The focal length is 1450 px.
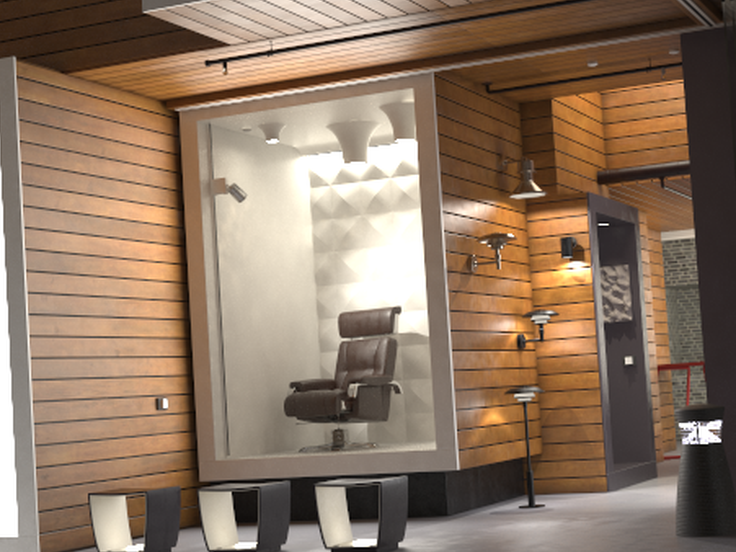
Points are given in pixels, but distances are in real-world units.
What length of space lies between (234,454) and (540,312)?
2.49 meters

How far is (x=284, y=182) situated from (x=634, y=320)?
3170mm

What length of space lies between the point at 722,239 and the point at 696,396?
32.2 ft

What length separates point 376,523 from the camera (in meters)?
9.68

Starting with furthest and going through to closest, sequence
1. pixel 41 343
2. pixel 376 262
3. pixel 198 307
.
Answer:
pixel 376 262, pixel 198 307, pixel 41 343

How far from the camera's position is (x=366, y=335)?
11.3 meters

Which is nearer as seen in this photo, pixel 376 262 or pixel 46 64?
pixel 46 64

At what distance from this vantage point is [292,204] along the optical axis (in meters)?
11.8

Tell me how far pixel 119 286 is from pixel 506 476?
322 cm

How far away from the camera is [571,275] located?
36.4 feet

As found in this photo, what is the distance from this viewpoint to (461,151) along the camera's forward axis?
33.3 feet

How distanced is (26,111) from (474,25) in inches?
111

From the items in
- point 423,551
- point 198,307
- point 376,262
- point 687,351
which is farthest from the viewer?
point 687,351

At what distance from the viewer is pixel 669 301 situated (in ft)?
62.8

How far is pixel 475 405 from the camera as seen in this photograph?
998 centimetres

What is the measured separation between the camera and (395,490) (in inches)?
314

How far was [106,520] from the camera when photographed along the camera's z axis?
8.74 metres

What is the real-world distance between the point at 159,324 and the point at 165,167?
115 cm

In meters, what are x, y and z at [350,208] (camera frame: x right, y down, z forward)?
(-0.14, -0.55, 11.91)

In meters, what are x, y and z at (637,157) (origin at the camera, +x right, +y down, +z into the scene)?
(2.32, -1.02, 12.34)

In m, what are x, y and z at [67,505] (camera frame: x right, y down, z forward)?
(-1.87, 1.44, 9.18)

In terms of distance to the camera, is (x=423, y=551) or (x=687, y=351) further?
(x=687, y=351)

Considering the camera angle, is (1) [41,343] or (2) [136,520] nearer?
(1) [41,343]
